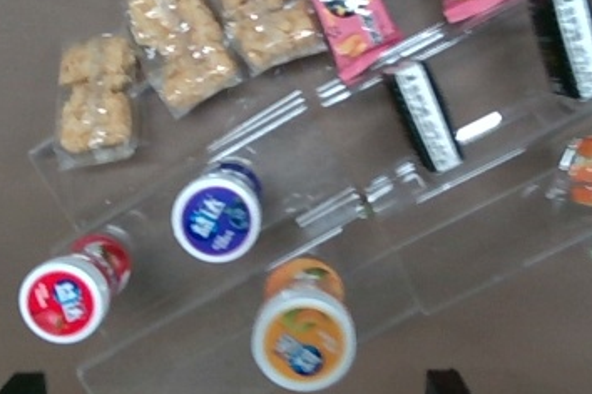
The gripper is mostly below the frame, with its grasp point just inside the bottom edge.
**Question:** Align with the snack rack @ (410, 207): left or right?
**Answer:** right

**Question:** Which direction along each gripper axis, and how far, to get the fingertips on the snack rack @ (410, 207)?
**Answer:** right: 120 mm, then down: 46 mm, then forward: 414 mm

